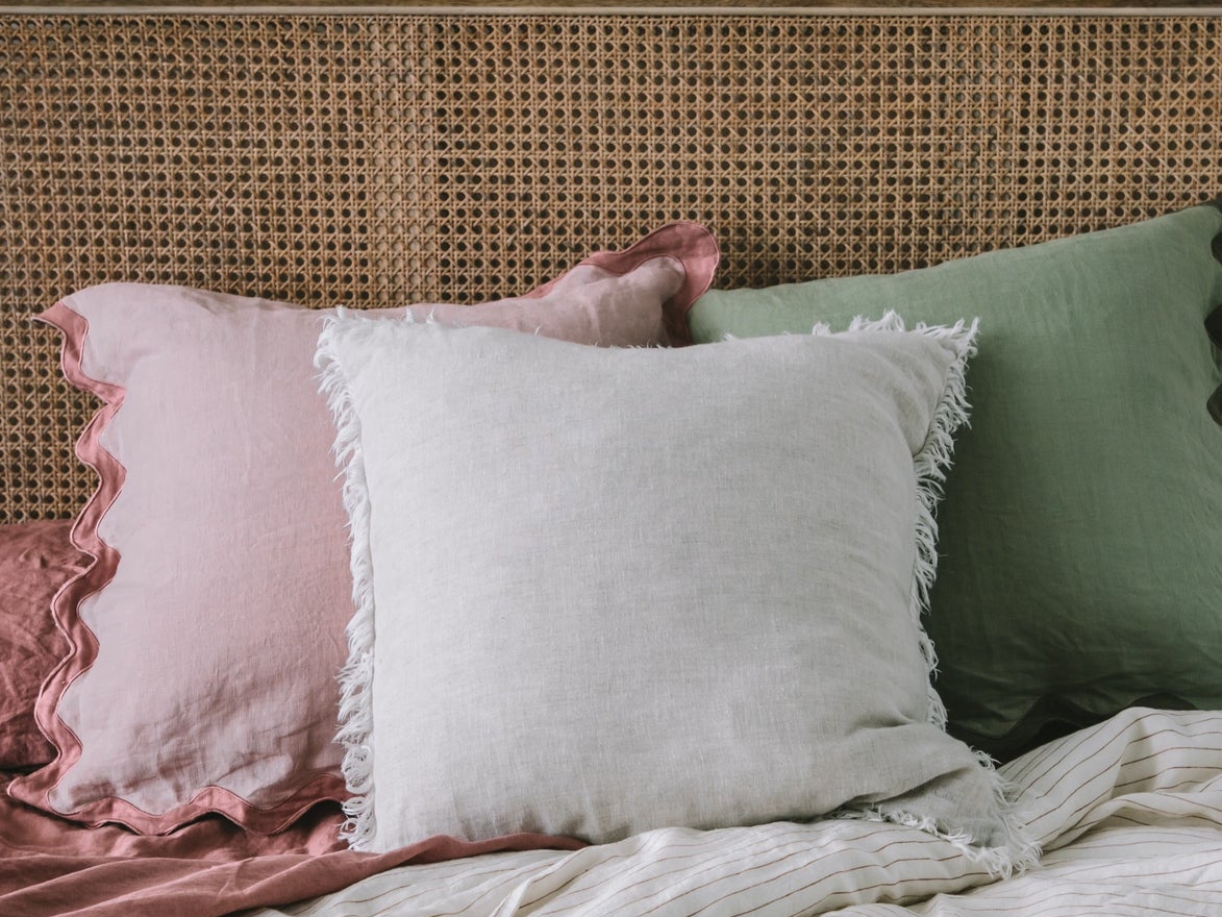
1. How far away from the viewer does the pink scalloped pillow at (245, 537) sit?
Measured from the camera, the pink scalloped pillow at (245, 537) is 1.80 m away.
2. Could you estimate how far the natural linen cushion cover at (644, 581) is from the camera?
The natural linen cushion cover at (644, 581) has a depth from the camera of 1.62 m.
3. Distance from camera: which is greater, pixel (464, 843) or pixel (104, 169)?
Out of pixel (464, 843) and pixel (104, 169), the one further from the camera is pixel (104, 169).
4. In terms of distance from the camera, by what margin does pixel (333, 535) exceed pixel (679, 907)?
Compared with pixel (679, 907), pixel (333, 535) is farther from the lens by 0.32 m.
